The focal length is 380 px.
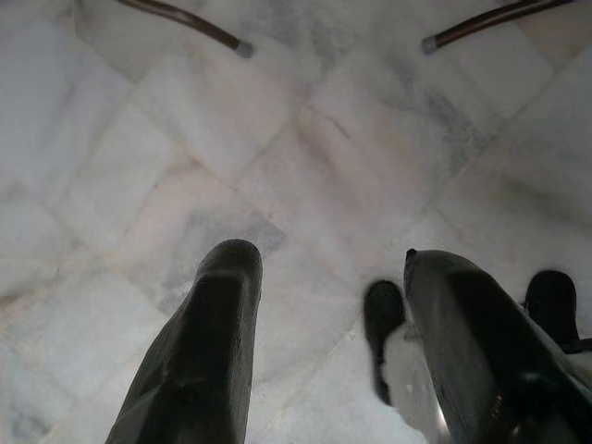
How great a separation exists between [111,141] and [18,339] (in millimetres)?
408

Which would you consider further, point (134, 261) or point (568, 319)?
point (134, 261)

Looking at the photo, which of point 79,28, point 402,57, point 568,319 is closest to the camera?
point 568,319

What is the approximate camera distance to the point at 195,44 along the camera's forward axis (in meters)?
0.696

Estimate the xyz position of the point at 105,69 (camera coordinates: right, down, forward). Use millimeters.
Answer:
(-378, -296, 731)

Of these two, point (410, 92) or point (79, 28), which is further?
point (79, 28)

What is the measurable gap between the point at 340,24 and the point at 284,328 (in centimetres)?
54.5

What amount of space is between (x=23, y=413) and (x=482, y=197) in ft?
2.953

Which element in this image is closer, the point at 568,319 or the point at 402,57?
the point at 568,319

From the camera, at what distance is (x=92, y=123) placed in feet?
2.359

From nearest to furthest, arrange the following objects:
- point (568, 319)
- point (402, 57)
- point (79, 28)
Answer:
point (568, 319) < point (402, 57) < point (79, 28)

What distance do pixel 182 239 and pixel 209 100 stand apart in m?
0.256

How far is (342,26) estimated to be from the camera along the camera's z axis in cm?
66.8

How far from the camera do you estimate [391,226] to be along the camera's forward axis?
0.636 metres

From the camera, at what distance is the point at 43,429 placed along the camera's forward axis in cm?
68.1

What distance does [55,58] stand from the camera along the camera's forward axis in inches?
30.43

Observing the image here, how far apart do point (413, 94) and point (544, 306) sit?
404mm

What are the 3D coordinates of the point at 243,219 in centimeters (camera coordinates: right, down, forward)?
(-9.7, -0.3, 66.3)

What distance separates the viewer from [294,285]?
64.6 cm

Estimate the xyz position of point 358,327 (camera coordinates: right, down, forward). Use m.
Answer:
(0.099, 0.178, 0.629)

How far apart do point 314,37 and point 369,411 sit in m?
0.651

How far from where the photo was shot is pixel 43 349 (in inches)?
27.21

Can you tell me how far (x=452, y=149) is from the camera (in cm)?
63.2
